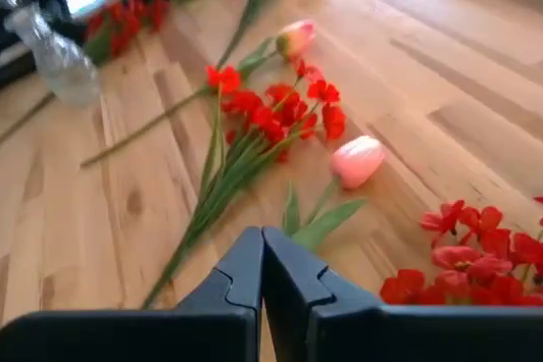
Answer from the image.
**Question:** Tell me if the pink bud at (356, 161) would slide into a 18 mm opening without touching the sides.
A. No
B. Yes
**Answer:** A.

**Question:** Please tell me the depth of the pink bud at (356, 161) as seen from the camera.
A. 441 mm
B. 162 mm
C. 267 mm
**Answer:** C.

